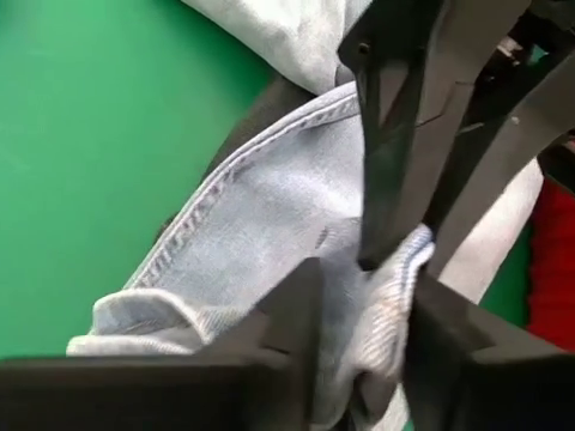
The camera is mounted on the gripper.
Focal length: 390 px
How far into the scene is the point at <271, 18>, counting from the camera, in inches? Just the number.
11.9
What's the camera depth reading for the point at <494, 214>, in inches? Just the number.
11.8
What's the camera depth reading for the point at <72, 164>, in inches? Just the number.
12.0
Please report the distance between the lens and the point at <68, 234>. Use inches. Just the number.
11.6
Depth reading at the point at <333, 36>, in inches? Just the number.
11.9
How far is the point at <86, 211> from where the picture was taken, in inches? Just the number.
11.9
